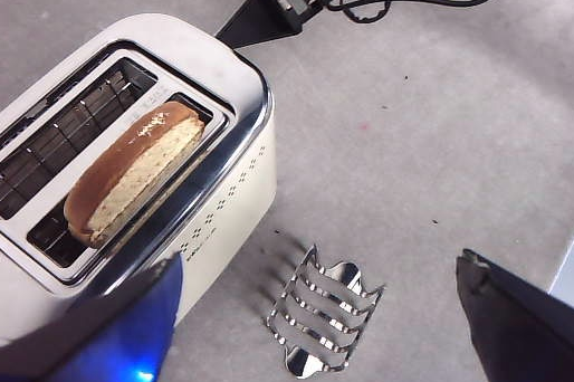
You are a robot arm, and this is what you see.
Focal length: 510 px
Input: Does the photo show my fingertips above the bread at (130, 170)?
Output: No.
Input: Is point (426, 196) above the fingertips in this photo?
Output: Yes.
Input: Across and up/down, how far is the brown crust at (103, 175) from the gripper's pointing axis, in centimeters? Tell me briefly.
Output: It's 12.5 centimeters to the left and 3.6 centimeters down.
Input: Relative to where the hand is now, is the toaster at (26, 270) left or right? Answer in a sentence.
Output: To grasp the toaster at (26, 270), the jaws have to slide left.
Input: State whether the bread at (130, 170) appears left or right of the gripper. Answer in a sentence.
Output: To grasp the bread at (130, 170), the jaws have to slide left.
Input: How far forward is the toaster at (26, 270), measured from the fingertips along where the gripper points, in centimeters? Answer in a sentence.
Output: Ignoring sideways offset, the toaster at (26, 270) is ahead of the fingertips along the gripper's pointing direction by 15.3 centimeters.
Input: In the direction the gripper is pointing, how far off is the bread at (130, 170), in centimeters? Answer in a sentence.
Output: Looking down the gripper's axis, the fingertips are behind the bread at (130, 170) by 16.6 centimeters.
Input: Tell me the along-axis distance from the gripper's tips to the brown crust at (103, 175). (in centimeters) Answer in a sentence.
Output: The remaining forward travel before the fingers are even with the brown crust at (103, 175) is 15.8 centimeters.
